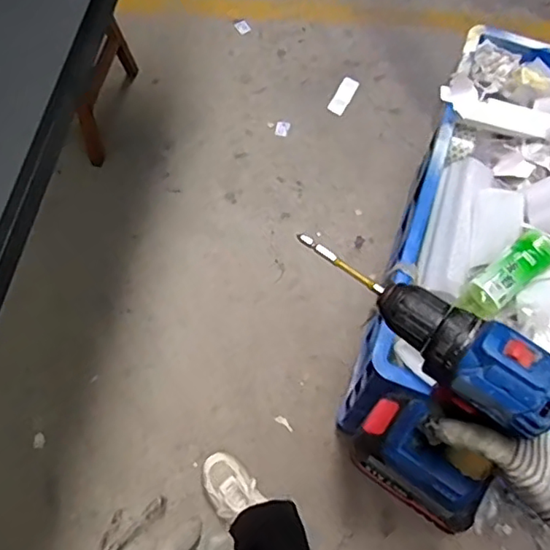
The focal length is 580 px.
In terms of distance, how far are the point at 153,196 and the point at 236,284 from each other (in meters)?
0.38

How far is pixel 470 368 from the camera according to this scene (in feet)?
1.30

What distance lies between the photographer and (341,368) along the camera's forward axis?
4.974ft

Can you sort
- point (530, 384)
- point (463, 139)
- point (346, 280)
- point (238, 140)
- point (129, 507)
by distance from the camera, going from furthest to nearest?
1. point (238, 140)
2. point (346, 280)
3. point (129, 507)
4. point (463, 139)
5. point (530, 384)

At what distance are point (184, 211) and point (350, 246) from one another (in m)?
0.49

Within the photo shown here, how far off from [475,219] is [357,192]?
2.437 ft

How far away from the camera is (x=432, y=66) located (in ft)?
5.68

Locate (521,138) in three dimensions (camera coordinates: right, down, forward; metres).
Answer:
(0.483, -0.269, 1.127)

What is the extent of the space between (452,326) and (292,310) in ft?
3.86

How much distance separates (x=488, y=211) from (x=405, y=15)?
4.089 feet

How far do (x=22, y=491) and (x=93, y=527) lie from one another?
7.69 inches

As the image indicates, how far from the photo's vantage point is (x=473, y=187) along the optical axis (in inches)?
40.60

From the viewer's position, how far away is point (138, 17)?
183.4 cm

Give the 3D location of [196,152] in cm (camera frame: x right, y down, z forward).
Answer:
(-23.8, -37.3, 176.3)

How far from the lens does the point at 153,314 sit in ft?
5.15

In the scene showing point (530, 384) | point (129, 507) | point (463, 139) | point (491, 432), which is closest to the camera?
point (530, 384)

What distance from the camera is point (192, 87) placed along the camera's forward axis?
1827mm

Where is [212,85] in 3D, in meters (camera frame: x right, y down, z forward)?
(-0.198, -0.604, 1.837)

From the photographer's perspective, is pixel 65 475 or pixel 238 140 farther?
pixel 238 140

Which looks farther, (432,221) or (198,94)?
(198,94)

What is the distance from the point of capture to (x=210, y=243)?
164.9 cm

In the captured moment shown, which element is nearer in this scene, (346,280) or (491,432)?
(491,432)

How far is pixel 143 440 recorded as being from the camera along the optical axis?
1.45 m
